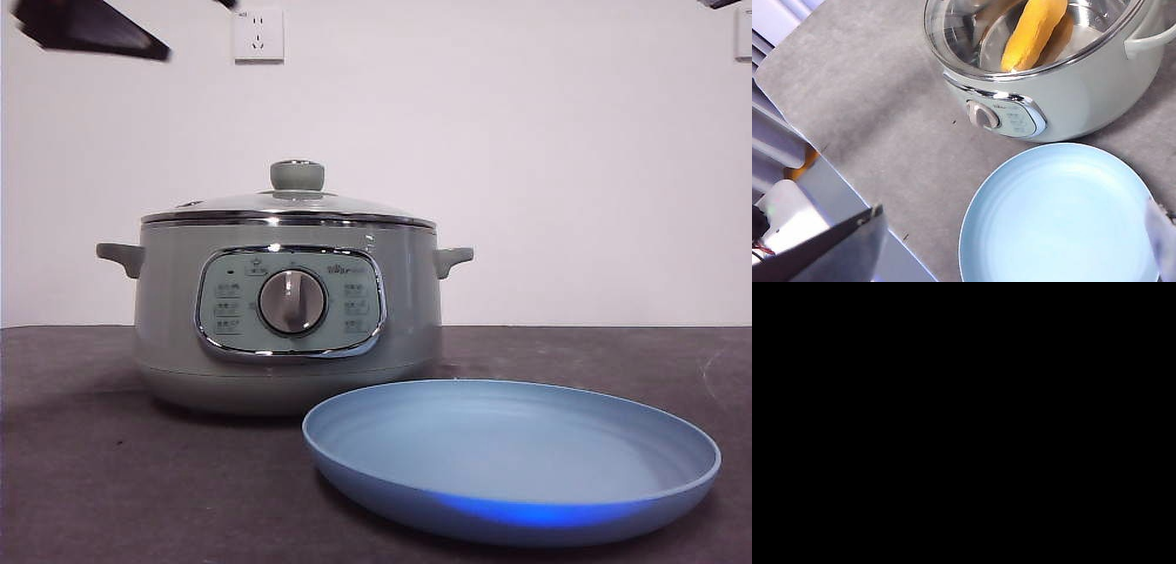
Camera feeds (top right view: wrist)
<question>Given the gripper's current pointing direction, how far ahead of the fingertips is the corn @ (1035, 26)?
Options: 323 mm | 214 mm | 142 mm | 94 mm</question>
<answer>323 mm</answer>
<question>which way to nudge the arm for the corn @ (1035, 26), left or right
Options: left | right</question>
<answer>right</answer>
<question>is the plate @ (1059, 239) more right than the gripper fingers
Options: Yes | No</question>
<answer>Yes</answer>
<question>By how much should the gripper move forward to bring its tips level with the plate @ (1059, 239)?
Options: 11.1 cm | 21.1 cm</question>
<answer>21.1 cm</answer>
